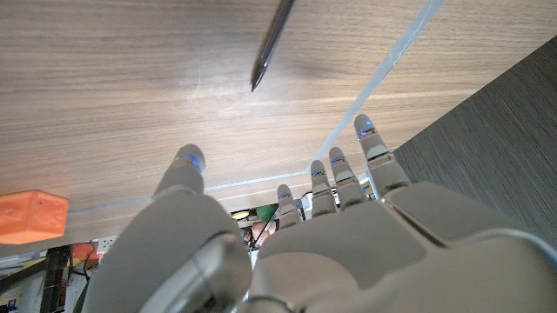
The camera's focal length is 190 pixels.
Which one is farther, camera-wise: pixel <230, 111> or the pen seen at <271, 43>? pixel <230, 111>
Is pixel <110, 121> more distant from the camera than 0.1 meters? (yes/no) yes
